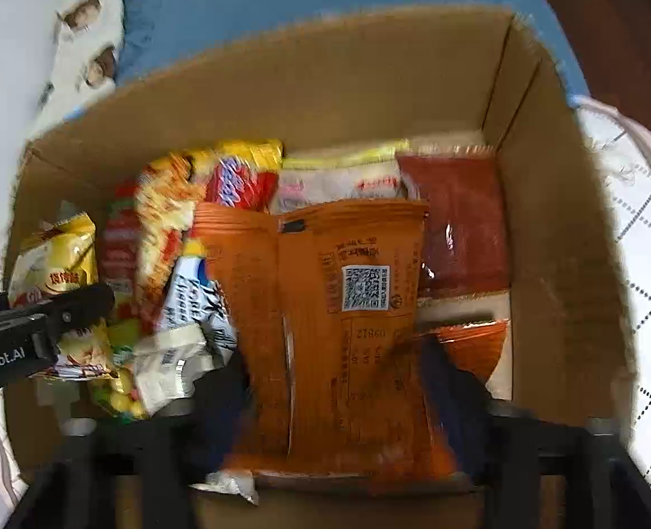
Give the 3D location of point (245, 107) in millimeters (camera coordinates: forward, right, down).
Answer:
(184, -48, -91)

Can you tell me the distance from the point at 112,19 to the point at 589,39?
177.6 cm

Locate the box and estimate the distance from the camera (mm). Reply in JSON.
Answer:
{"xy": [555, 234], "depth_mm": 130}

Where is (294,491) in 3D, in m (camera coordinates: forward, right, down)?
(0.197, -0.022, 0.154)

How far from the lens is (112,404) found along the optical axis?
20.9 centimetres

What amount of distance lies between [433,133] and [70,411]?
349 mm

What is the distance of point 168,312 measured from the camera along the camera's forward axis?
199 mm

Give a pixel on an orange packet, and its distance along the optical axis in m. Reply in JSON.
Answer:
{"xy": [341, 319], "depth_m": 0.140}

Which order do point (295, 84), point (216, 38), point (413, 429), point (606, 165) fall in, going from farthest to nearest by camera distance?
point (216, 38) > point (606, 165) > point (295, 84) > point (413, 429)

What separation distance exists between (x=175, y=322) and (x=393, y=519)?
17.4 centimetres

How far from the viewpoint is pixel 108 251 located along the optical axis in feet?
0.830

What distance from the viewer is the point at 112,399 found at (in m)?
0.210

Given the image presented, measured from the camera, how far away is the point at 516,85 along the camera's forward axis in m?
0.135

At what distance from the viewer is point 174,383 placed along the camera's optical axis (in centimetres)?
17.6

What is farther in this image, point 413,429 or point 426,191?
point 426,191

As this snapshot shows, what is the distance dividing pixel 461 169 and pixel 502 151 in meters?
0.029

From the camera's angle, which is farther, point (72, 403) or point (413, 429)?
point (72, 403)

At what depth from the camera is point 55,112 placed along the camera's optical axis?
0.775 m

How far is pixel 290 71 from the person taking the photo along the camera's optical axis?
0.157 m

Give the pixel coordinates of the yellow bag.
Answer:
(54, 263)
